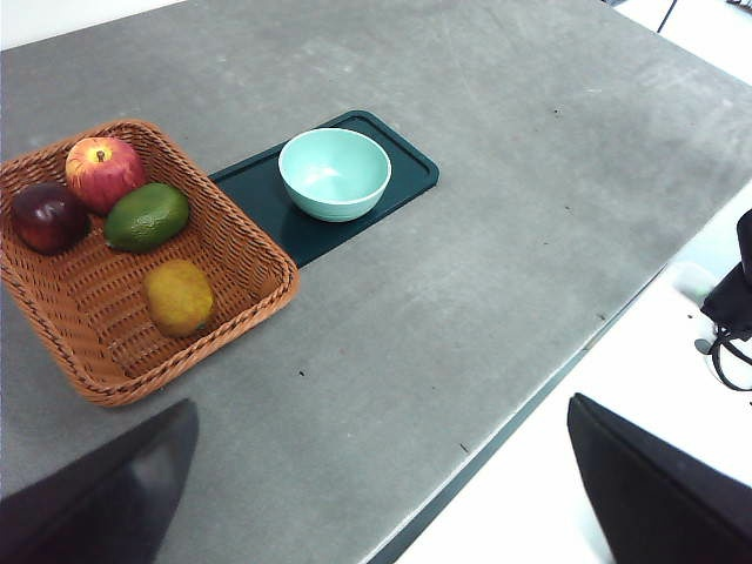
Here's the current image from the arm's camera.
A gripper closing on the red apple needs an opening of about 70 millimetres.
